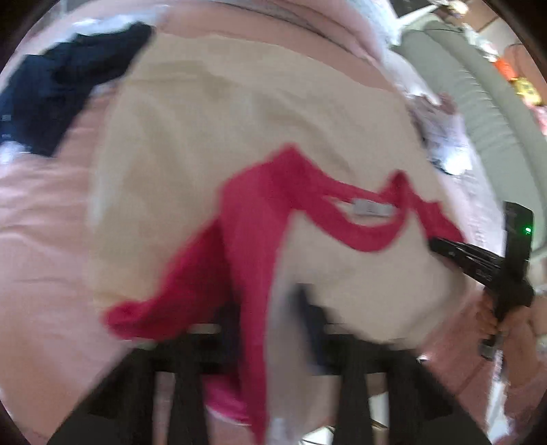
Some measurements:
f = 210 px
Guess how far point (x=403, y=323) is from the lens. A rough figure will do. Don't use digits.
one hundred sixty-four millimetres
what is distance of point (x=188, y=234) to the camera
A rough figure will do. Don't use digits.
one hundred twenty-two millimetres
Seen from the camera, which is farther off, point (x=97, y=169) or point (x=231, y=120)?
point (x=231, y=120)
